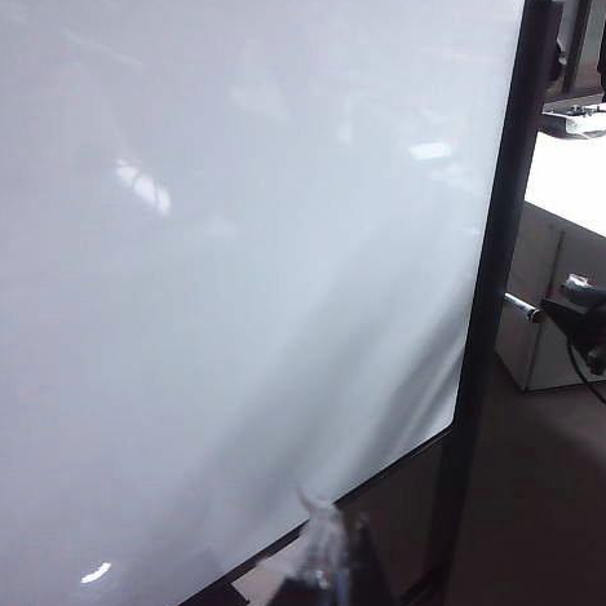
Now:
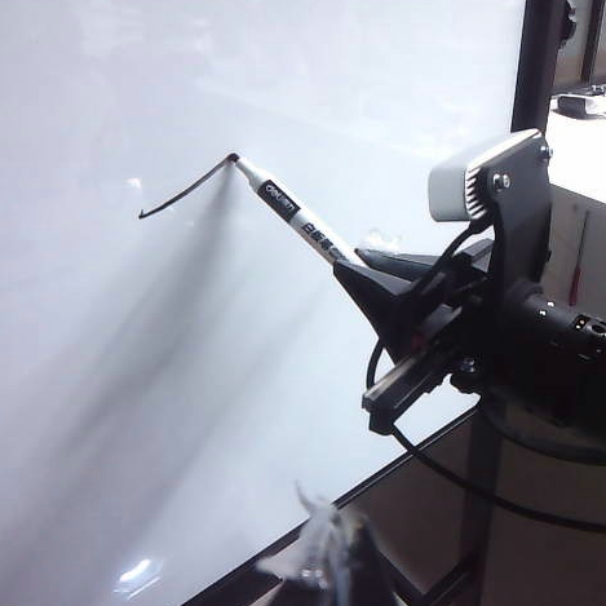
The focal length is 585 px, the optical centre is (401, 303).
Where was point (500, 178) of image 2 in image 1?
moved
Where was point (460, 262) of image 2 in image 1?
moved
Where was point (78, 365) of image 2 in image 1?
[56, 391]
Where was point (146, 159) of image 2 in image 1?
[137, 190]
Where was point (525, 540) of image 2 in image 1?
[488, 551]
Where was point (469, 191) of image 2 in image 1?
moved
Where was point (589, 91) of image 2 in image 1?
[570, 110]
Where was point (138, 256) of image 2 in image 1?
[124, 284]
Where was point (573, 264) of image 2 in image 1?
[547, 279]
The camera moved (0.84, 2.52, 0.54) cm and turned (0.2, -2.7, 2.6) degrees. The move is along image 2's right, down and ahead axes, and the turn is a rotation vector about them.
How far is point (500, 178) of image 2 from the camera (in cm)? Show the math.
Same point in image 1: it moved, so can't triangulate
Depth by eye ≈ 25.3 cm
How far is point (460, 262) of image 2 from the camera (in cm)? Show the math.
Same point in image 1: it moved, so can't triangulate
Depth by eye ≈ 31.7 cm
